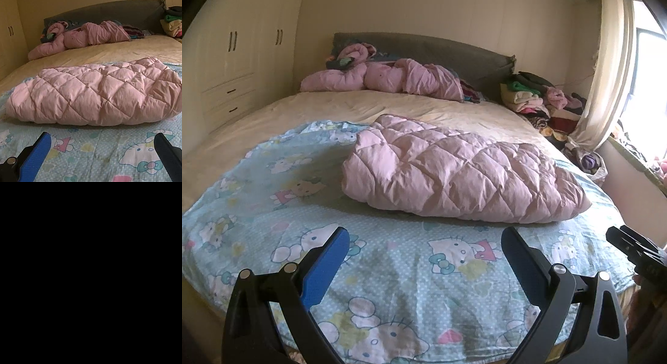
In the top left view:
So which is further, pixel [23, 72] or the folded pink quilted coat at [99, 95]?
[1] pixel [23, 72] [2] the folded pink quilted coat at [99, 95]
1
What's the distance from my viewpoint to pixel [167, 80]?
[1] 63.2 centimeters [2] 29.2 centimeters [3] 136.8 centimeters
2
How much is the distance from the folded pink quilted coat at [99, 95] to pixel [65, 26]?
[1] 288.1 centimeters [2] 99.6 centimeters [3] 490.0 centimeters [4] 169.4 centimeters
4
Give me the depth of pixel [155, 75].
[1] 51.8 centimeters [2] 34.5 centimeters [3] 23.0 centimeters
2
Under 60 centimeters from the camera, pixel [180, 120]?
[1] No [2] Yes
2
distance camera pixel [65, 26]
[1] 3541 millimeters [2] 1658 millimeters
2
